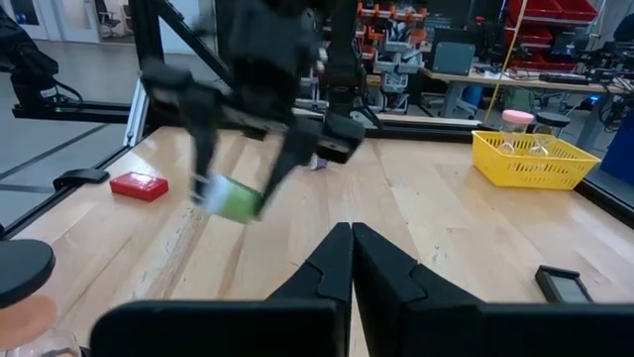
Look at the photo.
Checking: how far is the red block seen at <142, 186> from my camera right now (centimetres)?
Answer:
39.8 centimetres.
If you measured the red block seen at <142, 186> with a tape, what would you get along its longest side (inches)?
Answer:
2.7 inches.
